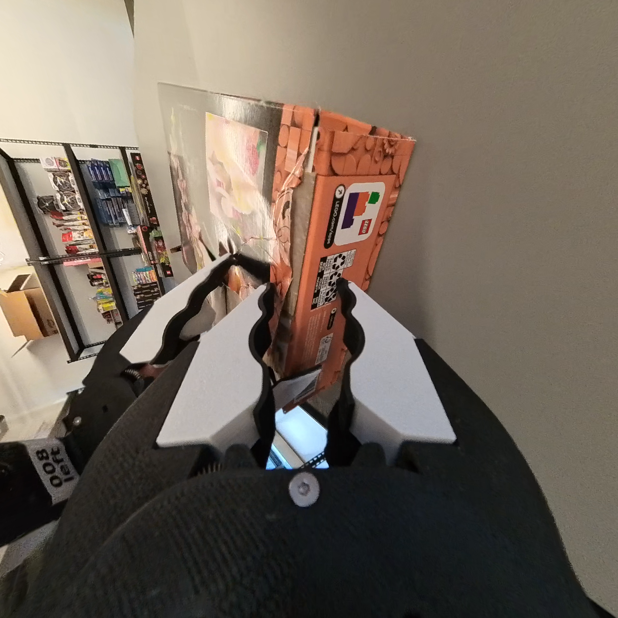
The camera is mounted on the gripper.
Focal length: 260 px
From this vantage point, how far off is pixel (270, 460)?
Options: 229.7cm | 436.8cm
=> 229.7cm
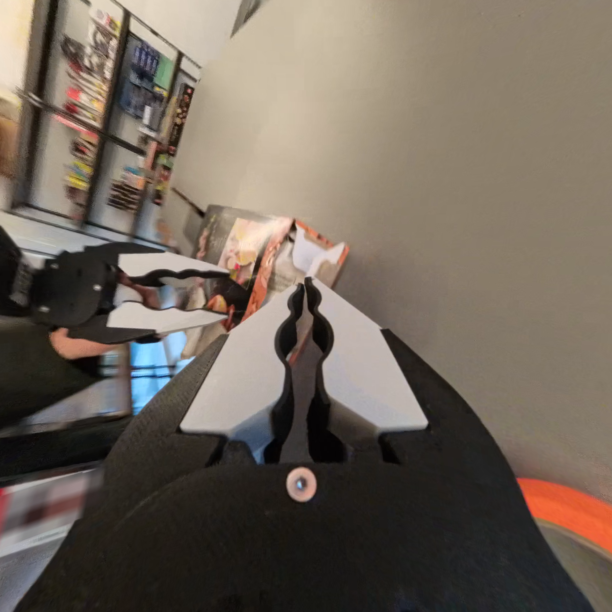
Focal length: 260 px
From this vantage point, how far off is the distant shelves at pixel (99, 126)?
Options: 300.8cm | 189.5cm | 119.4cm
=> 300.8cm
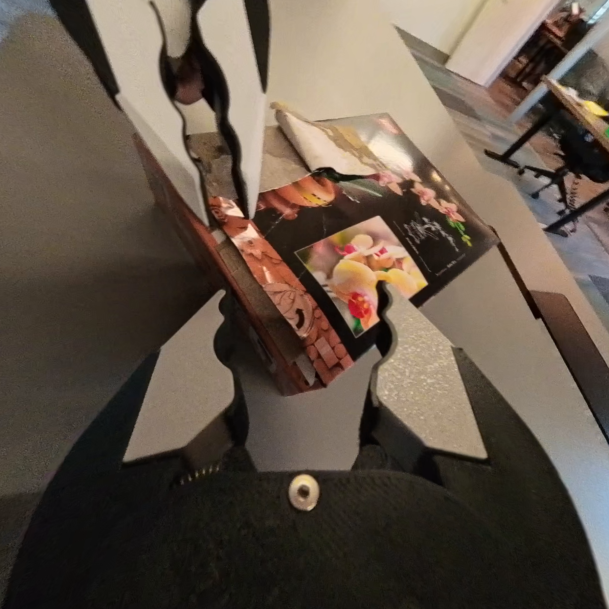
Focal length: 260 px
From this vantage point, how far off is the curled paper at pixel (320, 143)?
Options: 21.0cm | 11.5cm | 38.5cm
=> 21.0cm
